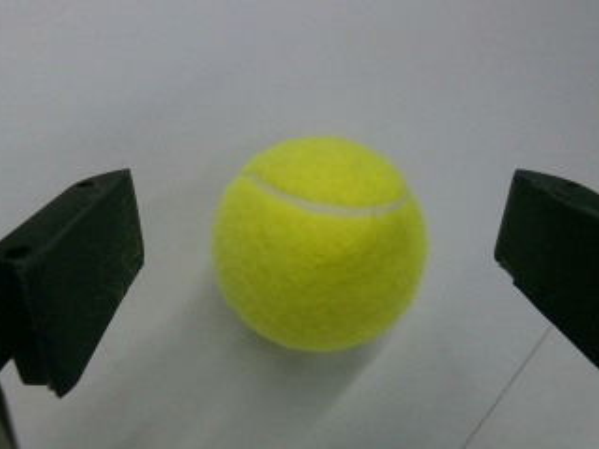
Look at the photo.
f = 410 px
depth difference (the point at x=401, y=244 farther than the point at x=120, y=210):
2.1cm.
depth difference (the point at x=482, y=369 farther than the point at x=145, y=431):
3.0cm.
depth difference (the point at x=498, y=90 farther than the point at x=249, y=315):
11.3cm.
distance from camera to the point at x=55, y=75:
17.9cm.
true distance the point at x=55, y=75 to the point at x=498, y=90:
22.5cm.
direct distance the point at x=482, y=369–the point at x=401, y=244:
8.2cm.
